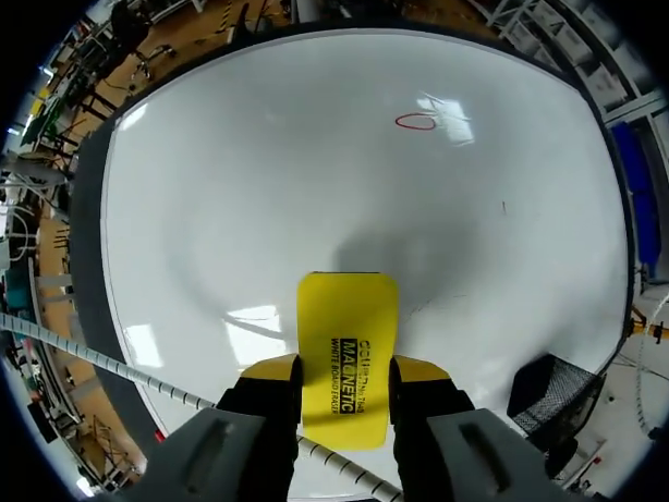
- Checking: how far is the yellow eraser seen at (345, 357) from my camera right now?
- Approx. 0.103 m
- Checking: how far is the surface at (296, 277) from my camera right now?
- Approx. 0.173 m
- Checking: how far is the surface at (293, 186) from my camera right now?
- Approx. 0.174 m
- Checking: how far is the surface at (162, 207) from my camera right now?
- Approx. 0.176 m
